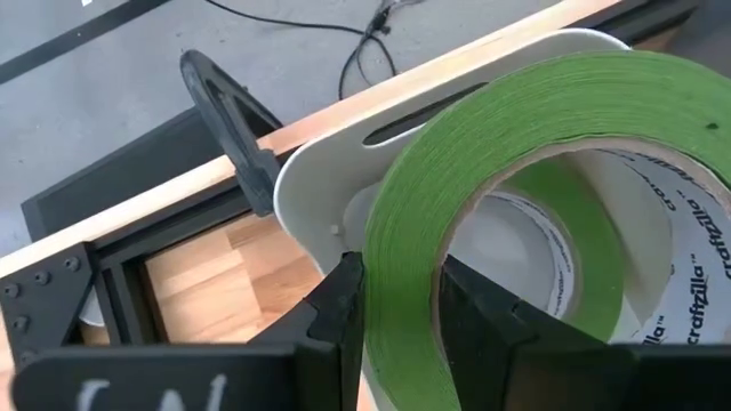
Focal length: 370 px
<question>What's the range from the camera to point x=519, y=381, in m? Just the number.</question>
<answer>0.059</answer>
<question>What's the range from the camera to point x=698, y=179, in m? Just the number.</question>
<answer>0.092</answer>
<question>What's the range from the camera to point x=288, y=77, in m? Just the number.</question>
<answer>1.151</answer>
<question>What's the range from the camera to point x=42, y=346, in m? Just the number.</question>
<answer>0.209</answer>
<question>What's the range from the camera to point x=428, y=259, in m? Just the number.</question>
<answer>0.098</answer>
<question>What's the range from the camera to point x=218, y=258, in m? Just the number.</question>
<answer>0.223</answer>
